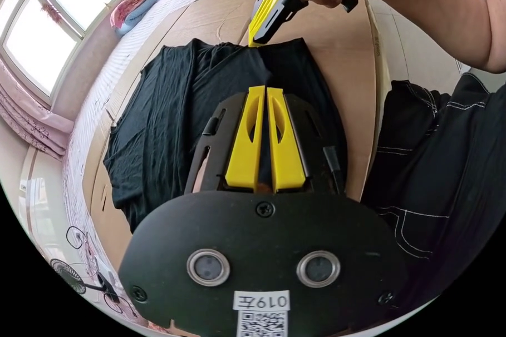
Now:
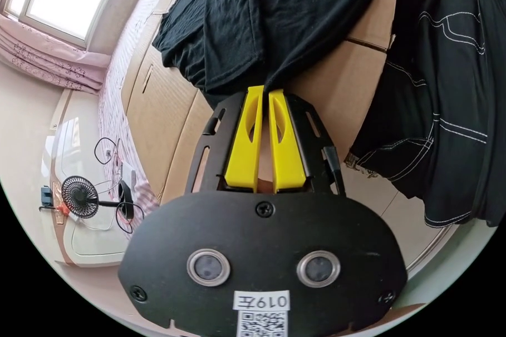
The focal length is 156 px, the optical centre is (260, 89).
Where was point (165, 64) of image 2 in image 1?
[116, 207]
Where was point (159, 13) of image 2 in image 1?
[111, 115]
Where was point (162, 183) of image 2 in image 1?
out of view
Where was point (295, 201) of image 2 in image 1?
on the gripper
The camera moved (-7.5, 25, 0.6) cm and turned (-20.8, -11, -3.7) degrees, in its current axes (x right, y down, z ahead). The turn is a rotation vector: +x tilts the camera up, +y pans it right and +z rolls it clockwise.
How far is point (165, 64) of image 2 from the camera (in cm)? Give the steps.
In image 1: (116, 207)
Lens distortion: too large to triangulate
Depth ≈ 39.0 cm
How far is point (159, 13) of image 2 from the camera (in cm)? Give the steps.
In image 1: (111, 115)
Lens distortion: too large to triangulate
Depth ≈ 63.6 cm
